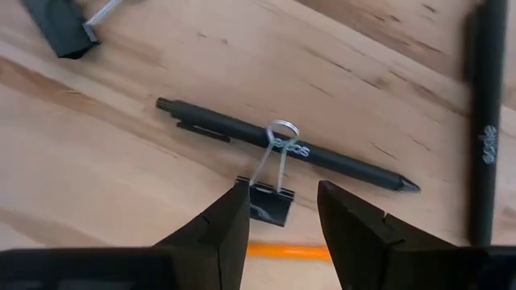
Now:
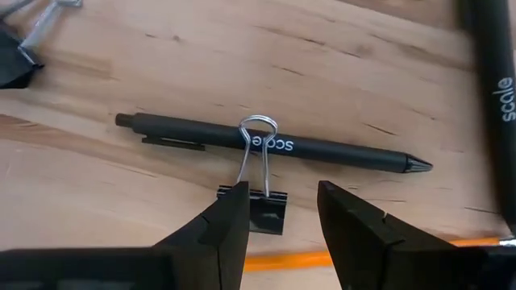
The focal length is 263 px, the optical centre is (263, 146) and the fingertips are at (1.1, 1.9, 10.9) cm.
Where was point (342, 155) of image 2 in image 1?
[347, 167]
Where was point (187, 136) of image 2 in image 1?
[217, 128]
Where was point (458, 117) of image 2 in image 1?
[449, 152]
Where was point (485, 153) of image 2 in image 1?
[466, 186]
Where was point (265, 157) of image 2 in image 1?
[283, 157]
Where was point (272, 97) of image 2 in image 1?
[298, 108]
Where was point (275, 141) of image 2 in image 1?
[293, 145]
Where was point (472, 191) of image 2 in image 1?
[450, 216]
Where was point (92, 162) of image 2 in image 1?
[124, 135]
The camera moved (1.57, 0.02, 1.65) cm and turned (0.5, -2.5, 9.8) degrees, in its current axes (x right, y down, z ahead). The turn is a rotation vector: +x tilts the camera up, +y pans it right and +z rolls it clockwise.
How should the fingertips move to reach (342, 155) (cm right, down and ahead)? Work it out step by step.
In image 1: (347, 167)
Lens distortion: small
Corrected for the turn = (347, 167) rotated by (-0.5, 2.5, -9.8) degrees = (362, 154)
Parallax in x = 362 - 342 = 20 px
Pixels from centre = 362 - 263 = 99 px
Depth = (focal length × move right - pixels from centre × move ahead) / parallax = (263 × 1.57 - 99 × 1.65) / 20 = (412.91 - 163.35) / 20 = 249.56 / 20 = 12.5 cm
Right of the camera = (x - centre x) × depth / focal length = (342 - 263) × 12.5 / 263 = 3.8 cm
Down from the camera = (y - centre y) × depth / focal length = (155 - 146) × 12.5 / 263 = 0.4 cm
Offset = (right, down, depth) - fingertips = (3.8, 0.4, 12.5) - (1.1, 1.9, 10.9) = (2.7, -1.5, 1.6) cm
If I closed now, would that point be between the fingertips? no
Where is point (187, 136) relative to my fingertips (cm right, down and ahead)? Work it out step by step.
In image 1: (217, 128)
Lens distortion: small
Corrected for the turn = (217, 128) rotated by (-0.5, 2.5, -9.8) degrees = (227, 137)
Parallax in x = 227 - 187 = 40 px
Pixels from centre = 227 - 263 = -36 px
Depth = (focal length × move right - pixels from centre × move ahead) / parallax = (263 × 1.57 - (-36) × 1.65) / 40 = (412.91 - (-59.4)) / 40 = 472.31 / 40 = 11.8 cm
Right of the camera = (x - centre x) × depth / focal length = (187 - 263) × 11.8 / 263 = -3.4 cm
Down from the camera = (y - centre y) × depth / focal length = (136 - 146) × 11.8 / 263 = -0.4 cm
Offset = (right, down, depth) - fingertips = (-3.4, -0.4, 11.8) - (1.1, 1.9, 10.9) = (-4.5, -2.3, 0.9) cm
If I closed now, would that point be between the fingertips? no
